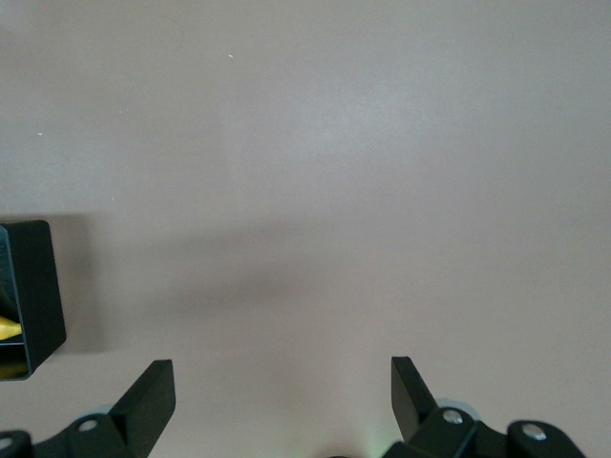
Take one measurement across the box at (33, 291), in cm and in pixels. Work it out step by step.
True size ≈ 23.5 cm
Edge pixels: (33, 220), (33, 372)
Size in the image = 372 - 220 = 152 px
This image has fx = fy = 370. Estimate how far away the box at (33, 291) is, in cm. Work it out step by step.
Depth = focal length × true size / size in the image = 370 × 23.5 / 152 = 57.2 cm
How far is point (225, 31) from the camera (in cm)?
57.1
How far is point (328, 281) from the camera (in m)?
0.64
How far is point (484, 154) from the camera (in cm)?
60.3
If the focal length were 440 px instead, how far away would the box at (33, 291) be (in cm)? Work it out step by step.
Depth = focal length × true size / size in the image = 440 × 23.5 / 152 = 68.0 cm
